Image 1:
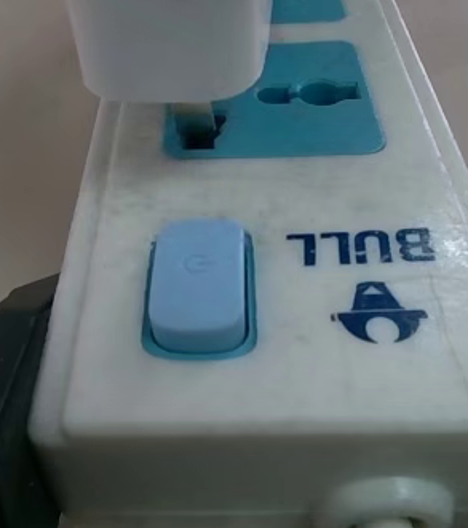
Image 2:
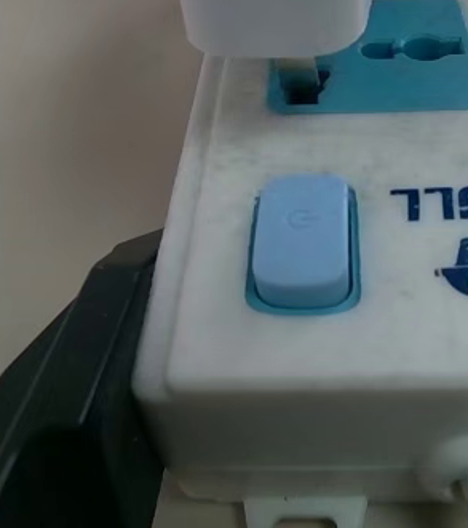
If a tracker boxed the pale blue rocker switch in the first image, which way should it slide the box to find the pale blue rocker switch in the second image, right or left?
Right
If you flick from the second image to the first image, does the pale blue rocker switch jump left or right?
Left
